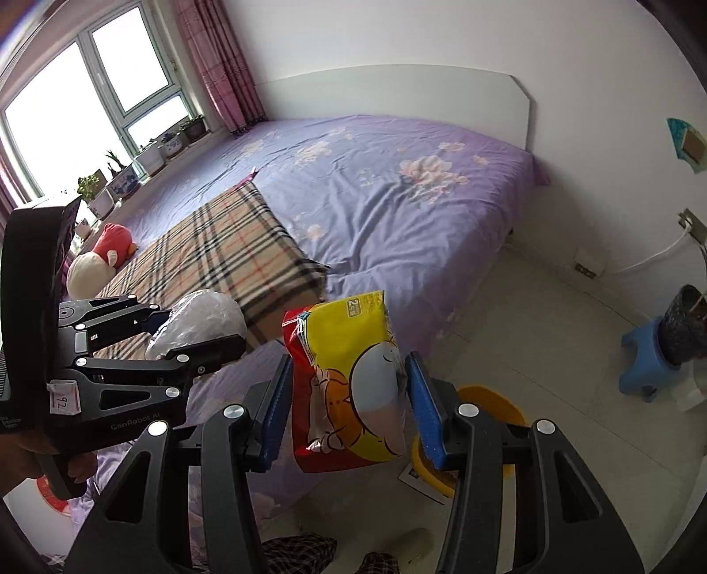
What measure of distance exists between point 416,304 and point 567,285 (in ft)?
3.092

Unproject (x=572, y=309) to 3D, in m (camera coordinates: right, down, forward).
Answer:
(0.918, 0.077, 0.865)

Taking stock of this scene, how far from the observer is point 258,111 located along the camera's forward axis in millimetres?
1615

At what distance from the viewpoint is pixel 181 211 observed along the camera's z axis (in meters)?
1.152

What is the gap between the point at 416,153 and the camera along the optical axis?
851 millimetres

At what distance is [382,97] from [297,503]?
164.3cm

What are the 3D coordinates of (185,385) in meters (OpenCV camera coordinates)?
(-0.083, 0.047, 0.110)

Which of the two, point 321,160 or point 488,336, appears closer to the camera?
point 488,336

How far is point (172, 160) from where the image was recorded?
144.7 centimetres

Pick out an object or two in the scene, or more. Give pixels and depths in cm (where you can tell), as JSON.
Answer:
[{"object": "bag", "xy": [208, 316], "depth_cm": 13.7}, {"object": "yellow bin", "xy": [499, 406], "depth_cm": 47.2}, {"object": "plush toy", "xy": [102, 261]}, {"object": "blue stool", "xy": [654, 367]}, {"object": "paper scrap", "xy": [420, 484]}]

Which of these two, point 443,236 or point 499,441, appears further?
point 443,236

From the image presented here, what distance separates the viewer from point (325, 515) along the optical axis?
0.640 m

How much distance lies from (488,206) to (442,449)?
0.686 m

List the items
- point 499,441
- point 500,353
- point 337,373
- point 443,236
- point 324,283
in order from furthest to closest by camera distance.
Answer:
point 500,353 > point 443,236 > point 324,283 > point 337,373 > point 499,441

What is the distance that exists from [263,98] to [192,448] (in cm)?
214.9

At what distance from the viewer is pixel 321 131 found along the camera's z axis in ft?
4.007

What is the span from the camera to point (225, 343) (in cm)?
14.2

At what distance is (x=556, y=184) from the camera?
0.729 m
